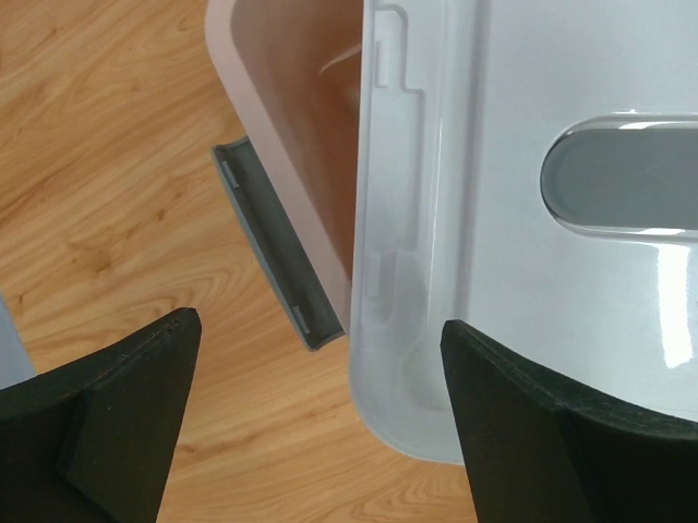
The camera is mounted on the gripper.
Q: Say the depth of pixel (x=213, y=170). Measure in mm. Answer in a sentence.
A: The depth of pixel (x=213, y=170) is 348 mm.
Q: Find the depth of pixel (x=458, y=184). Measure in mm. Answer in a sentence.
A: Pixel (x=458, y=184) sits 169 mm from the camera.
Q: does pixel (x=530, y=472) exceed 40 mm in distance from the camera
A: Yes
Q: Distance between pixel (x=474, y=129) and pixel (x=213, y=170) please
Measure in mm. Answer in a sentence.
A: The real-world distance between pixel (x=474, y=129) and pixel (x=213, y=170) is approximately 233 mm.
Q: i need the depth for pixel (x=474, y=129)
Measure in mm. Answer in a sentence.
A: From the viewpoint of this photo, pixel (x=474, y=129) is 167 mm away.
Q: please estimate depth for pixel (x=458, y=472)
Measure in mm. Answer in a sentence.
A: In this image, the depth of pixel (x=458, y=472) is roughly 335 mm.
